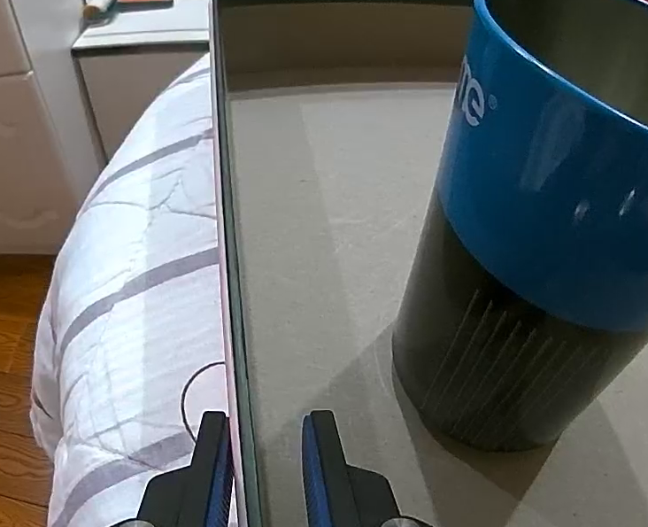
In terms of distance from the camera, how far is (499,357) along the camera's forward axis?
11.3 cm

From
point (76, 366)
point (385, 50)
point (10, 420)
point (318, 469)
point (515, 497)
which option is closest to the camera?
point (318, 469)

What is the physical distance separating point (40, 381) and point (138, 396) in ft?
0.494

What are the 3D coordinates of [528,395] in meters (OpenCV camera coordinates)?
(0.048, 0.030, 0.118)

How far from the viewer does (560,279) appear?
90 millimetres

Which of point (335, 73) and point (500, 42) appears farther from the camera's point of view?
point (335, 73)

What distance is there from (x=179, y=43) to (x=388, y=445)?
0.841m

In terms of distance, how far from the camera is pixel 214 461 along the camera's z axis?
0.094 metres

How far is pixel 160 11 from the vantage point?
0.896m

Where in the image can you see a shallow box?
(251,273)

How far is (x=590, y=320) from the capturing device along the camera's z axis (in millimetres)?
94

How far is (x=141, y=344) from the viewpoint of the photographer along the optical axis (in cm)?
16.4

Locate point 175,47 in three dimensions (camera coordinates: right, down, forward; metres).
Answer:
(-0.240, -0.364, 0.838)

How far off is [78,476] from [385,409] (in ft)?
0.309

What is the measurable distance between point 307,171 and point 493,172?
0.135m

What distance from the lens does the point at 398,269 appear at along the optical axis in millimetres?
189

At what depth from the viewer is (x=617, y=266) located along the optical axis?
82 mm

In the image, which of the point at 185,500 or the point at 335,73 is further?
the point at 335,73
